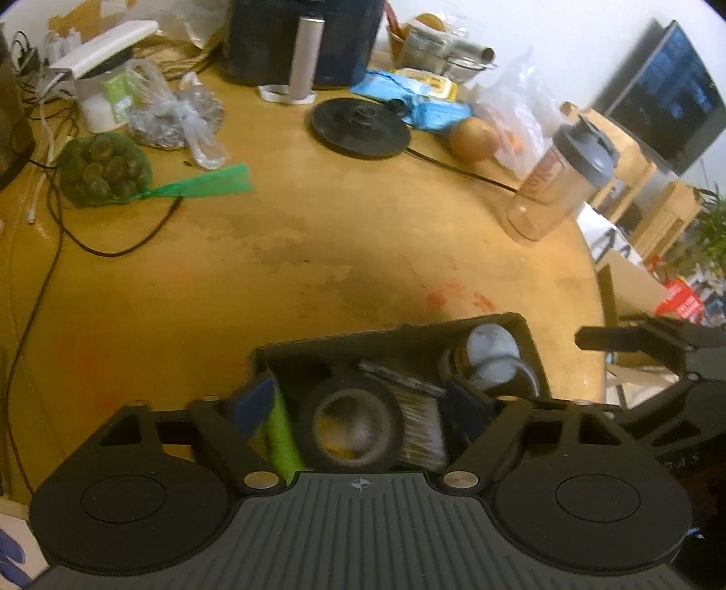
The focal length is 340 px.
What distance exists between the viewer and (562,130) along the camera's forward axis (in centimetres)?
30.9

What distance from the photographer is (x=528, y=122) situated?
433mm

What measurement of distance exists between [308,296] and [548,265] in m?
0.351

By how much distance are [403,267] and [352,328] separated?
0.095 metres

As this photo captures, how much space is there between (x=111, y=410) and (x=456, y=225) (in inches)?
17.19

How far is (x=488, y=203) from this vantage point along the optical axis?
1.515 ft

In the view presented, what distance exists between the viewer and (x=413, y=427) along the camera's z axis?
0.784ft

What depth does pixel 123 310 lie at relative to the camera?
0.264 meters

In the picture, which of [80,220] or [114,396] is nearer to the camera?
[114,396]

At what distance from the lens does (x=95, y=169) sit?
0.894ft

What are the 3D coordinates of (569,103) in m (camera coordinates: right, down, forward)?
(0.419, -0.403, 0.494)

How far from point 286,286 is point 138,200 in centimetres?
20.9

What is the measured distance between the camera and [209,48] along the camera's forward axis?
443 mm

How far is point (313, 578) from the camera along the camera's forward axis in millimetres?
37

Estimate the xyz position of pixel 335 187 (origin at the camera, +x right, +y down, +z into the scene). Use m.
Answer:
(-0.030, -0.141, 0.393)

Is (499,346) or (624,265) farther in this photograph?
(624,265)

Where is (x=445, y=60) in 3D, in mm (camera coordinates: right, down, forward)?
(157, -448, 491)

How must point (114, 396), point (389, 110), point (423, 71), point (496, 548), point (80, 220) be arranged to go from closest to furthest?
point (496, 548) < point (114, 396) < point (80, 220) < point (389, 110) < point (423, 71)

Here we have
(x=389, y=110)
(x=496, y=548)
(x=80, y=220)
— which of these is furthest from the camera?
(x=389, y=110)

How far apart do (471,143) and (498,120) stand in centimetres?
10.5

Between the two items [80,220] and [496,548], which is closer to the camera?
[496,548]

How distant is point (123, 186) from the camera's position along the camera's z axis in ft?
0.961

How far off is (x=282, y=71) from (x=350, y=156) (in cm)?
19.7
